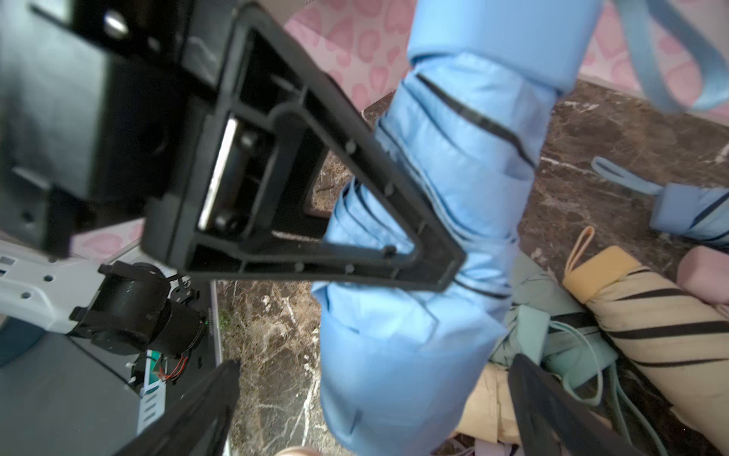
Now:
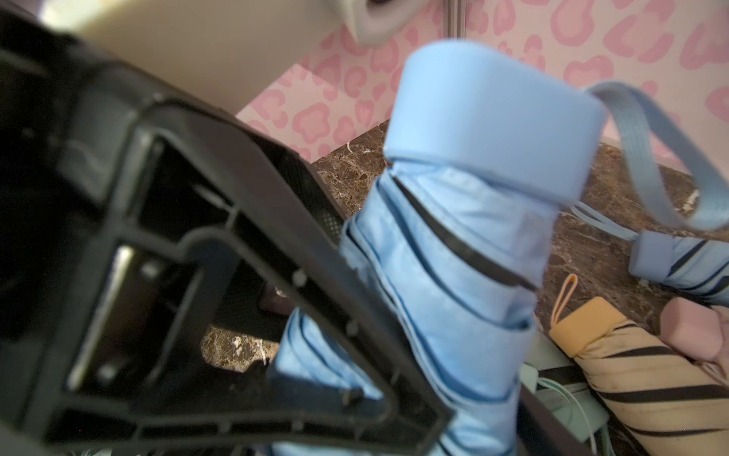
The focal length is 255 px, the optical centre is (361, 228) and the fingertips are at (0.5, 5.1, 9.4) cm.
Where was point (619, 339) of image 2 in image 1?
[631, 283]
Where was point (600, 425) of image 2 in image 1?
[609, 363]
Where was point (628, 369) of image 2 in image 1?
[639, 310]
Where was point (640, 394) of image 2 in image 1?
[649, 331]
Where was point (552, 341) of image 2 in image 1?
[566, 289]
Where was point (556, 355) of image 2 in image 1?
[568, 303]
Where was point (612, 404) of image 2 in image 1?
[621, 342]
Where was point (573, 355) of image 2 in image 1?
[586, 300]
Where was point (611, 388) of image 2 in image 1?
[620, 327]
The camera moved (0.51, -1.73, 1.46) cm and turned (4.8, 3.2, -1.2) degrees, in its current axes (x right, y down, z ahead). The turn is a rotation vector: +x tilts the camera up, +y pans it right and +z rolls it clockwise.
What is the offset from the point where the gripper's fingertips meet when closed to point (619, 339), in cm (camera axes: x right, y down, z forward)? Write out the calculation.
Match in image 1: (631, 283)
Lens distortion: small, but non-square pixels can throw off triangulation
Estimated depth ≈ 19.8 cm
Right of the camera ≈ 20.1 cm
Down from the camera ≈ 8.0 cm
Offset = (right, down, depth) − fingertips = (20.1, 8.0, 19.8) − (0.5, 5.1, 9.4) = (19.6, 2.9, 10.4) cm
Is that point where the fingertips would close? no
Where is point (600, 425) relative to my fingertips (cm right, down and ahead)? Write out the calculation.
Match in image 1: (609, 363)
Lens distortion: small, but non-square pixels can throw off triangulation
Estimated depth ≈ 20.1 cm
Right of the camera ≈ 18.9 cm
Down from the camera ≈ 14.4 cm
Offset = (right, down, depth) − fingertips = (18.9, 14.4, 20.1) − (0.5, 5.1, 9.4) = (18.4, 9.3, 10.7) cm
Is that point where the fingertips would close? no
